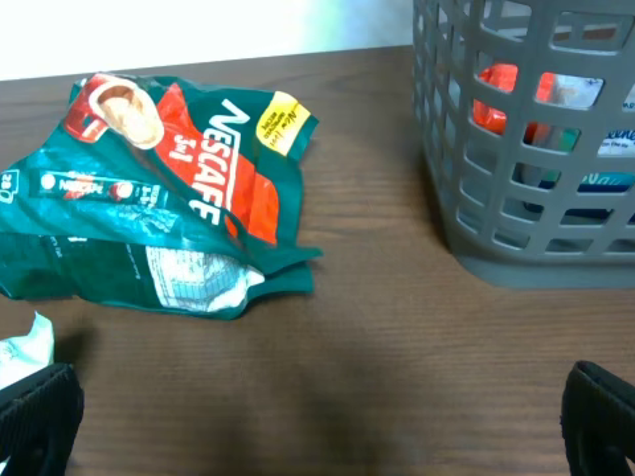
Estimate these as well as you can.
Prompt: How far does point <224, 132> sit from point <592, 253>? Give it in centimetres. Digits only.
Response: 25.3

Prompt: When you look at this photo, can you tell me which of the two, point <224, 132> or point <300, 321>, is positioned farther away from the camera that took it?
Response: point <224, 132>

Prompt: Checking: how far is point <552, 311> from point <613, 390>? Give it in centimetres. Digits only.
Response: 22.1

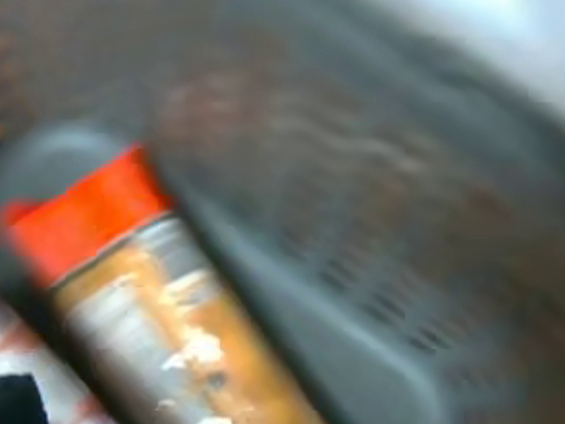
Prompt: How far does point <182, 241> sit from point <35, 376>? Give it in centimetres. Digits only.
Response: 11.3

Prompt: When you look at this photo, can you tell me which of the two, point <182, 241> or point <35, 376>, is positioned farther away from the camera that took it?
Response: point <182, 241>

Prompt: Checking: how far is point <213, 274> from point <139, 303>? Give it in centimetres. Digits only.
Response: 4.7

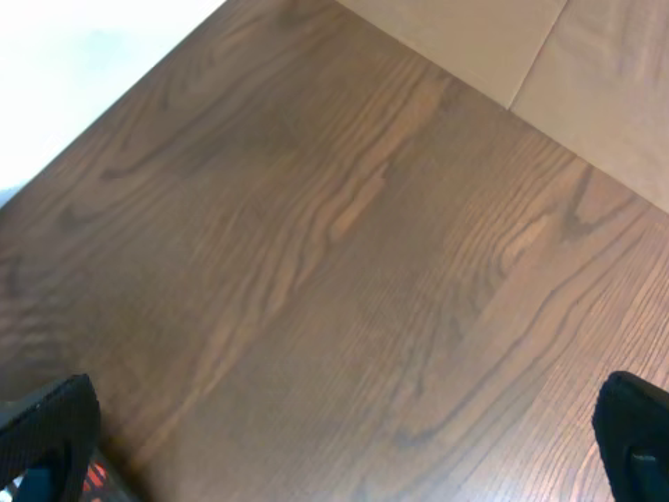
Prompt: How far does point <124, 120> sit from point <144, 159>? Give it in centimetres. Digits only.
Response: 6.6

Prompt: When you look at this photo, can you tell me which of the two, point <406, 424> or point <124, 120>, is positioned farther away from the camera that took it?
Response: point <124, 120>

Prompt: Checking: how far is point <484, 269> from point <38, 367>? Give it in centimetres. Digits only.
Response: 51.8

